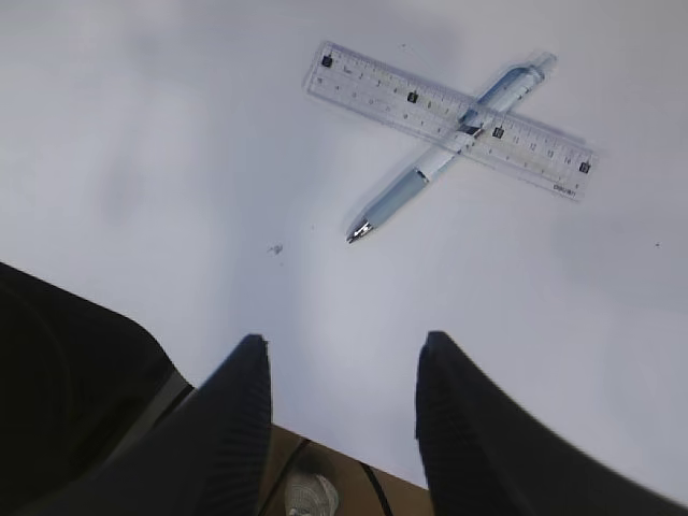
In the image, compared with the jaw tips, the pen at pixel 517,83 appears higher.
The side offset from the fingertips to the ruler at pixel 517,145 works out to 99 mm to the right.
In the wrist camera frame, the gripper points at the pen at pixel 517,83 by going up.
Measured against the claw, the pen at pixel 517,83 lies right.
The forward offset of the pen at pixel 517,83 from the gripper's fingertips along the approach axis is 192 mm.
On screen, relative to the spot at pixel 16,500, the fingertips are higher.
